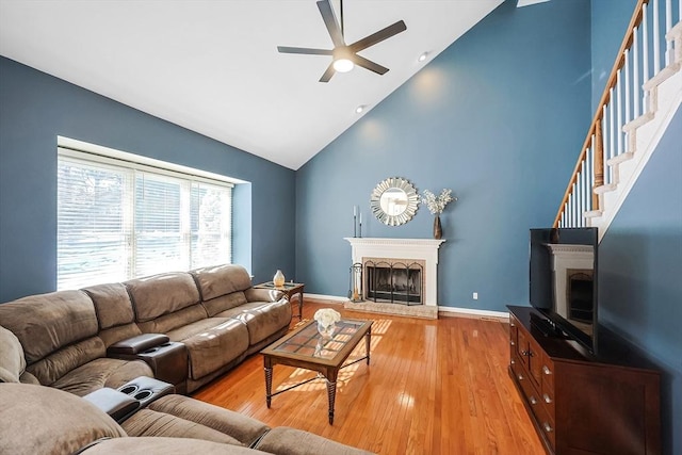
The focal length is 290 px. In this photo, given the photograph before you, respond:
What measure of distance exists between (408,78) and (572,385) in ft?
15.9

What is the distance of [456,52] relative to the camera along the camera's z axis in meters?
4.75

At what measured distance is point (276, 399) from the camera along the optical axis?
245cm

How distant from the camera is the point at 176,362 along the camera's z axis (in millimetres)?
2268

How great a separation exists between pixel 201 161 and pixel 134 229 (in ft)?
3.89

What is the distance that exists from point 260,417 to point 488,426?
1.70 m

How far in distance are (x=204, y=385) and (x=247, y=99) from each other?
3.23 m

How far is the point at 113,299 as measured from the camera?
2469mm

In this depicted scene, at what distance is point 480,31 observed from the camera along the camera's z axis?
461cm

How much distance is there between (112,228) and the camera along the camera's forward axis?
122 inches

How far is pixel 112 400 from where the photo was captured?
59.0 inches

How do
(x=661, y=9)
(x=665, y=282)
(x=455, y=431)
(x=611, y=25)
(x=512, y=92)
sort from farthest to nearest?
1. (x=512, y=92)
2. (x=611, y=25)
3. (x=661, y=9)
4. (x=455, y=431)
5. (x=665, y=282)

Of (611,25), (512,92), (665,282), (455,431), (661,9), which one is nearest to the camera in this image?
(665,282)

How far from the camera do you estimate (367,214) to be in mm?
5371

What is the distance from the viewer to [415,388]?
102 inches

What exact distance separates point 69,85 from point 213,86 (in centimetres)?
123

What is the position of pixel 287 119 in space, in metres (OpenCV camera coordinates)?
(-0.82, -1.64, 4.37)

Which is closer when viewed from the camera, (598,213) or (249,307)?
(598,213)

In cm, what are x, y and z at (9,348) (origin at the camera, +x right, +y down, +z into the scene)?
(-178, 65, 154)

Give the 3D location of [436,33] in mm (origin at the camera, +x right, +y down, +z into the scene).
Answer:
(1421, -2889, 4266)

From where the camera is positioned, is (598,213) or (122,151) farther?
(122,151)

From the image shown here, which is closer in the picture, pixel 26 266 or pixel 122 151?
pixel 26 266

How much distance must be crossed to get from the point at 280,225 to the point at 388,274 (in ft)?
7.39
